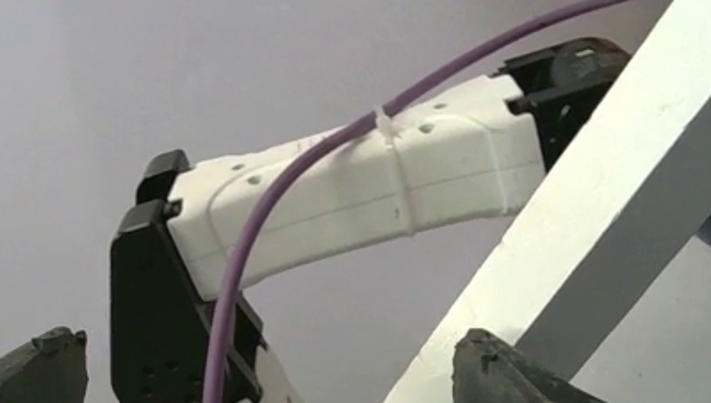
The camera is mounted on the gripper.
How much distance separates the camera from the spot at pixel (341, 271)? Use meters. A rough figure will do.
Roughly 0.81 m
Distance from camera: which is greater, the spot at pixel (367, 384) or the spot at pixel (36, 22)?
The spot at pixel (367, 384)
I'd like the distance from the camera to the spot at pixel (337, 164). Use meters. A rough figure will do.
Roughly 0.36 m
